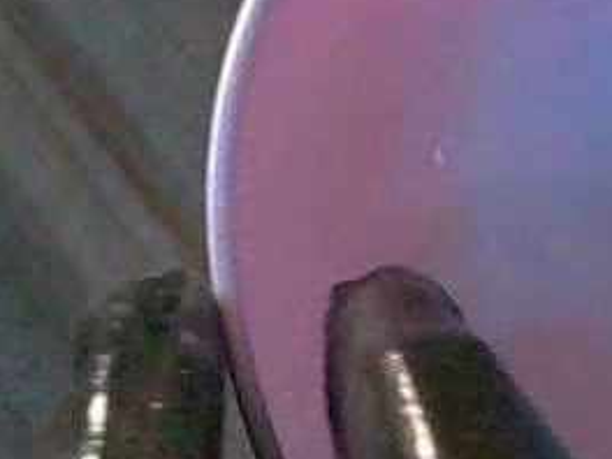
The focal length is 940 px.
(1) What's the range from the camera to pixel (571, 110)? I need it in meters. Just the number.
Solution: 0.152
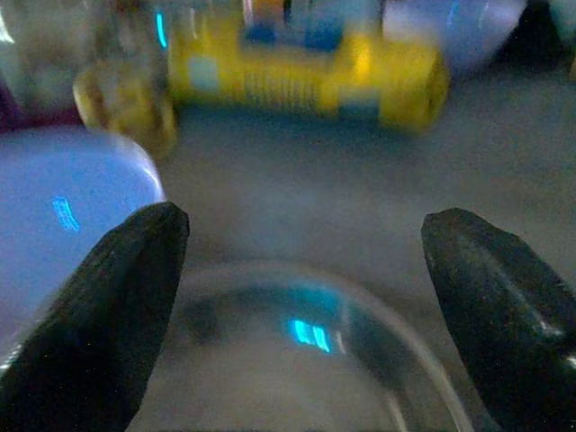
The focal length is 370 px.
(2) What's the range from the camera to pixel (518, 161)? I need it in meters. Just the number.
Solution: 0.280
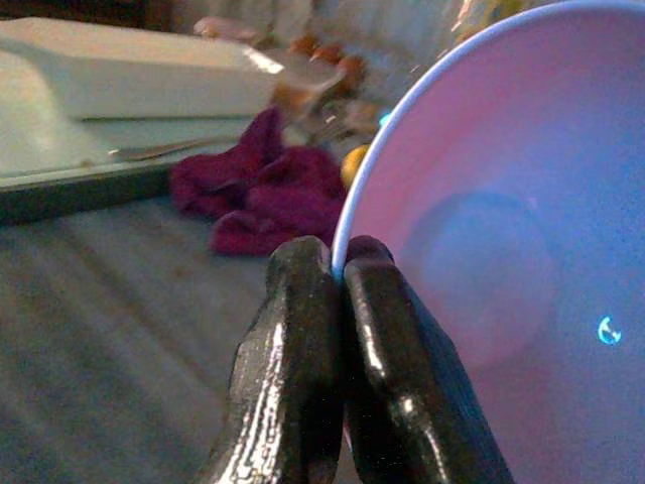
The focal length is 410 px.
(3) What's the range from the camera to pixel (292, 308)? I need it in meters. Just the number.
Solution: 0.065
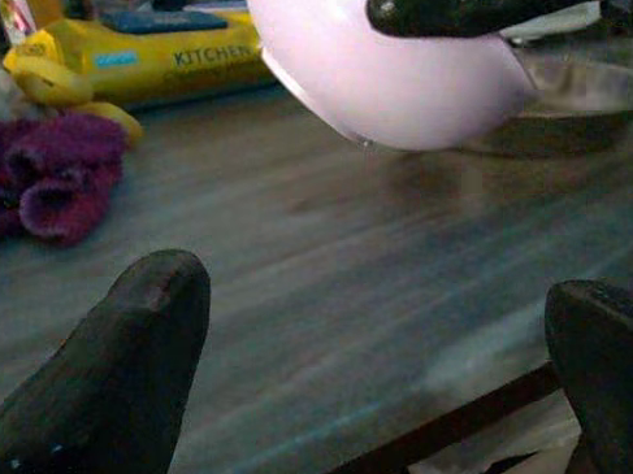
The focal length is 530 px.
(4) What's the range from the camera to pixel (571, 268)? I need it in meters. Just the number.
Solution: 0.174
